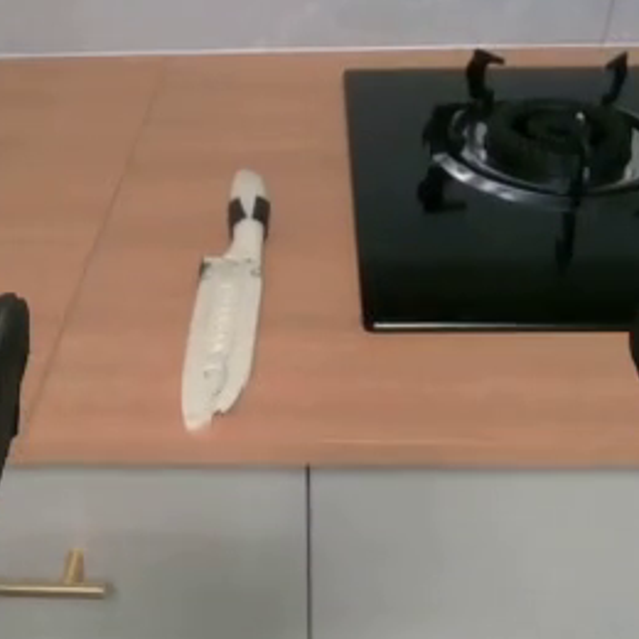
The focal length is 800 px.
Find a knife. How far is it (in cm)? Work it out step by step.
Pixel: (222, 333)
Edges: (198, 296), (259, 305)
Apparent size = √((259 - 198)² + (305 - 296)²) = 62 px
Physical size ≈ 4.1 cm
Distance = focal length · physical size / apparent size = 800 · 4.1 / 62 = 52.9 cm
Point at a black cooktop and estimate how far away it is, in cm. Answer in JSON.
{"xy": [571, 192], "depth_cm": 63.1}
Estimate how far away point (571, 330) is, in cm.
51.9
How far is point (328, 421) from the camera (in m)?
0.47
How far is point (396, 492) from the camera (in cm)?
48.8
